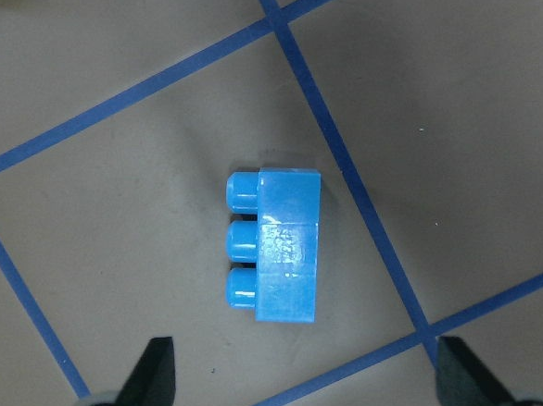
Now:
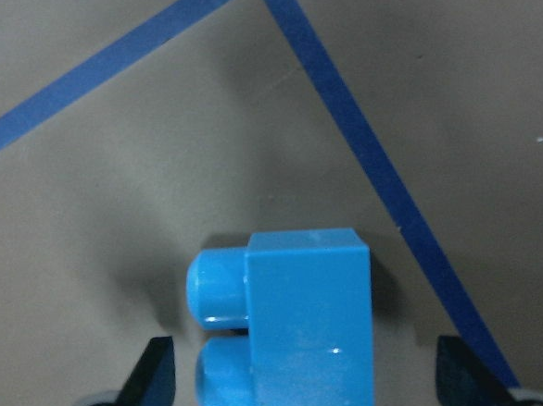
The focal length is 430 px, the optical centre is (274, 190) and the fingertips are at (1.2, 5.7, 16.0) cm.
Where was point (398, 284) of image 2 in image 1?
[338, 202]
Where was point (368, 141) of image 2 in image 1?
[328, 122]
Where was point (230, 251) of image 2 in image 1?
[250, 173]
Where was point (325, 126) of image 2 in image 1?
[306, 111]
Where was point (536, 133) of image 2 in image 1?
[419, 126]
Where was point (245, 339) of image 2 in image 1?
[253, 221]
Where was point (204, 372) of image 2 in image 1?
[232, 234]
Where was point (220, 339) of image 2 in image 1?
[241, 221]
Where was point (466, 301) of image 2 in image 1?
[374, 213]
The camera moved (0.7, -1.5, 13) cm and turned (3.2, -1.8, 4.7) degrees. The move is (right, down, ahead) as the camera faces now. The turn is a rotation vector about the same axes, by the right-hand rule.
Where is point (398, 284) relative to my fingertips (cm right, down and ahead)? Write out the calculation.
Match in image 1: (338, 202)
Lens distortion: small
Corrected for the turn = (338, 202) rotated by (-3.2, 1.8, -4.7) degrees = (354, 220)
Shift in y = 220 - 284 = -64 px
Pixels from centre = 220 - 190 = 30 px
Depth = (focal length * move down - pixels from centre * move ahead) / shift = (430 * (-1.5) - 30 * 13) / (-64) = (-645 - 390) / (-64) = -1035 / (-64) = 16.2 cm
Right of the camera = (x - centre x) * depth / focal length = (398 - 274) * 16.2 / 430 = 4.7 cm
Down from the camera = (y - centre y) * depth / focal length = (284 - 190) * 16.2 / 430 = 3.5 cm
Offset = (right, down, depth) - fingertips = (4.7, 3.5, 16.2) - (1.2, 5.7, 16.0) = (3.5, -2.2, 0.2) cm
Between the fingers? no
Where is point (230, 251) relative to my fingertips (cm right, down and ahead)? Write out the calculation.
Match in image 1: (250, 173)
Lens distortion: small
Corrected for the turn = (250, 173) rotated by (-3.2, 1.8, -4.7) degrees = (263, 198)
Shift in y = 198 - 251 = -53 px
Pixels from centre = 198 - 190 = 8 px
Depth = (focal length * move down - pixels from centre * move ahead) / shift = (430 * (-1.5) - 8 * 13) / (-53) = (-645 - 104) / (-53) = -749 / (-53) = 14.1 cm
Right of the camera = (x - centre x) * depth / focal length = (230 - 274) * 14.1 / 430 = -1.4 cm
Down from the camera = (y - centre y) * depth / focal length = (251 - 190) * 14.1 / 430 = 2.0 cm
Offset = (right, down, depth) - fingertips = (-1.4, 2.0, 14.1) - (1.2, 5.7, 16.0) = (-2.6, -3.7, -1.9) cm
Between the fingers? no
